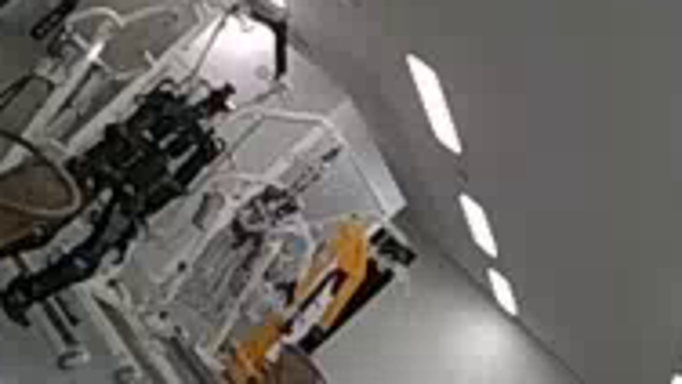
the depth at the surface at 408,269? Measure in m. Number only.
7.9
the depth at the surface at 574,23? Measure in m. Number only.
3.6
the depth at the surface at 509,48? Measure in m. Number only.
4.3
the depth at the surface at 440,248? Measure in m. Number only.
7.9
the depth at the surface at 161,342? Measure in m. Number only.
5.0
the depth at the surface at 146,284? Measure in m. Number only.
5.3
